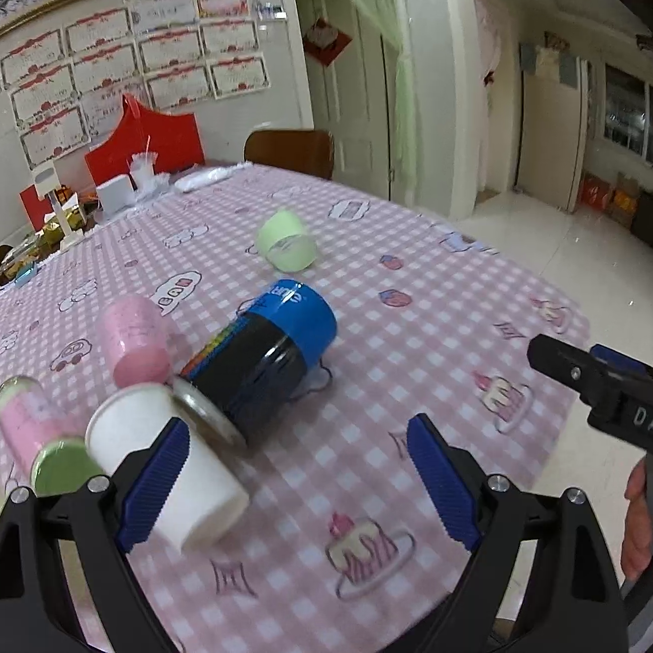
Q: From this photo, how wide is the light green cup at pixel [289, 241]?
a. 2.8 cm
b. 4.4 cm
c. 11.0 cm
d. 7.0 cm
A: d
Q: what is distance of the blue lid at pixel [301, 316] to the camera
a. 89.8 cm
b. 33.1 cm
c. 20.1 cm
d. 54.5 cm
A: c
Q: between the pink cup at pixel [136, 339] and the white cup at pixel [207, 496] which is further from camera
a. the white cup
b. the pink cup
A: b
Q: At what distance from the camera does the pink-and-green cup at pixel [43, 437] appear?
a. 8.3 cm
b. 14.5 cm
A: b
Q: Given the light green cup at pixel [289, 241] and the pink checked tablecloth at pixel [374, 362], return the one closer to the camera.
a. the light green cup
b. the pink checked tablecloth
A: b
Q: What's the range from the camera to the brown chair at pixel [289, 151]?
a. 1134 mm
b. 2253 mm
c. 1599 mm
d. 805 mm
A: d
